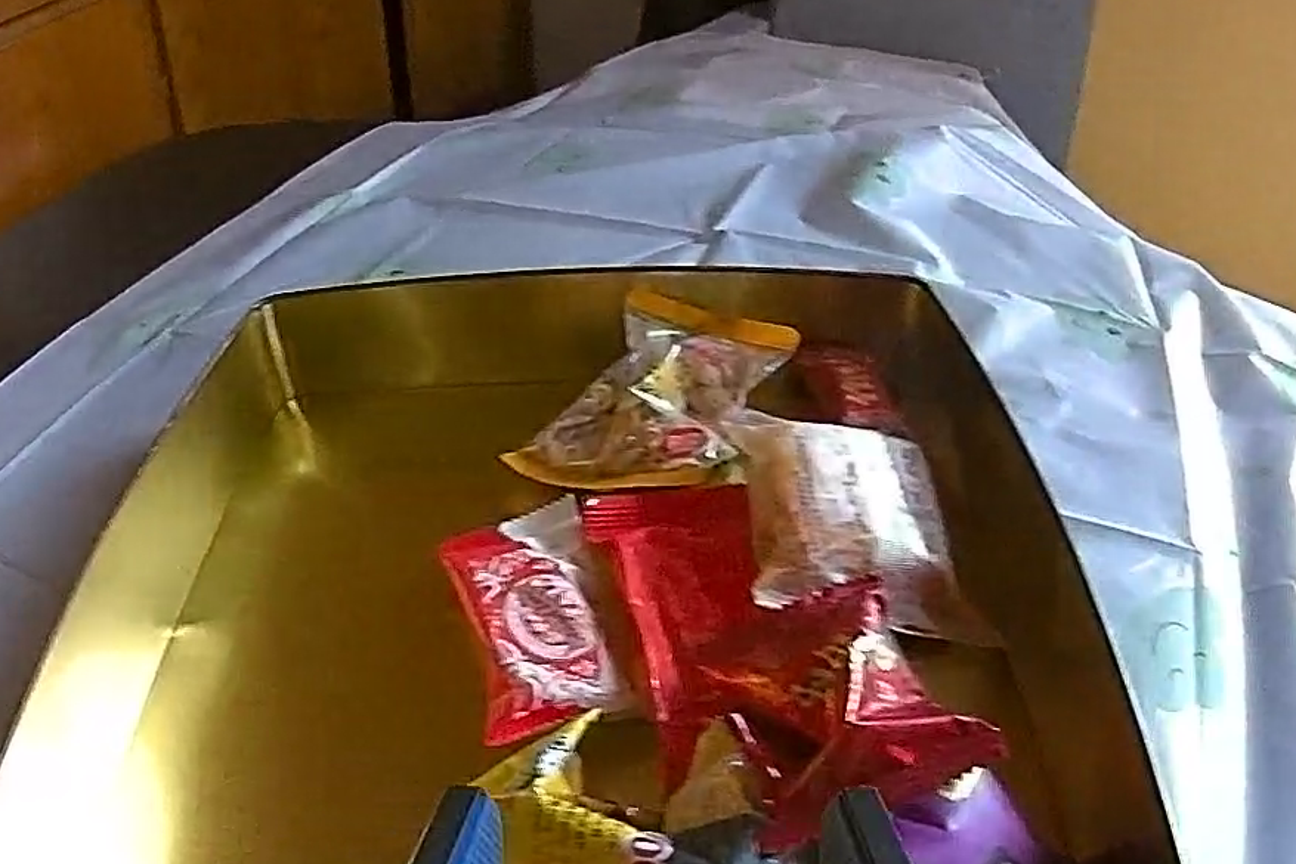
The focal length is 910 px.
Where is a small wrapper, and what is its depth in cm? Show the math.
Position in the image: (519, 578)
Endpoints: (478, 637), (596, 605)
Apparent size = sqrt((596 - 478)^2 + (637 - 605)^2) = 122 px
Actual size ≈ 3.6 cm
Distance from the camera = focal length * actual size / apparent size = 910 * 3.6 / 122 = 26.9 cm
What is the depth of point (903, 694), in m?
0.20
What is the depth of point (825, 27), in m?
0.92
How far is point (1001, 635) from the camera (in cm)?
25.3
